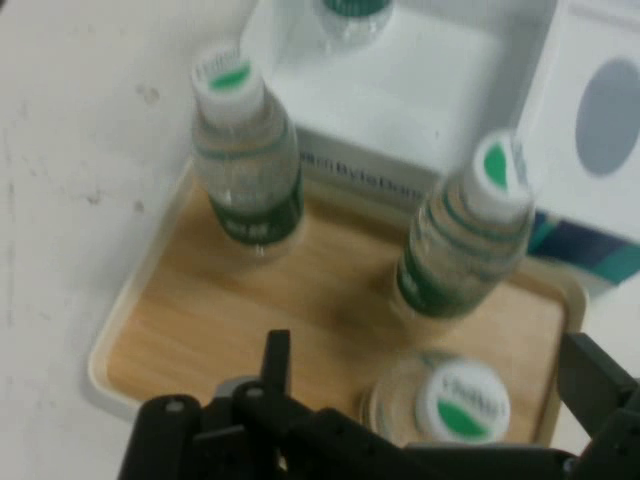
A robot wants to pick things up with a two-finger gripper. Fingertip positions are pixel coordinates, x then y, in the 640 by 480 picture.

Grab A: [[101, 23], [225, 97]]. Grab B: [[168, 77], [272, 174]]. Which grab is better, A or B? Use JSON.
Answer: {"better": "B", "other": "finger_hits_object"}

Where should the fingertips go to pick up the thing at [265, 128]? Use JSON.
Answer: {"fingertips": [[180, 142], [298, 105]]}

